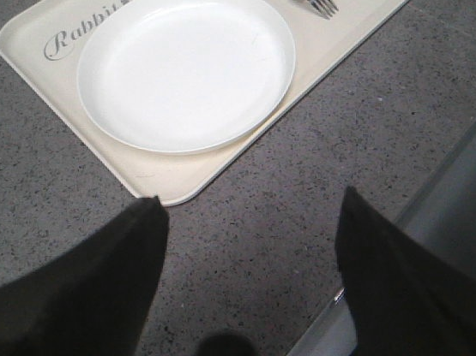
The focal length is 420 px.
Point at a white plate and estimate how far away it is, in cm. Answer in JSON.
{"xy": [189, 65], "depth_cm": 37.2}
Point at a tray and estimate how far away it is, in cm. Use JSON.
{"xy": [42, 41], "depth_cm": 40.5}
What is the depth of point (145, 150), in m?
0.33
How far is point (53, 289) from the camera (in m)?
0.07
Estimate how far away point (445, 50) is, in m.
0.36
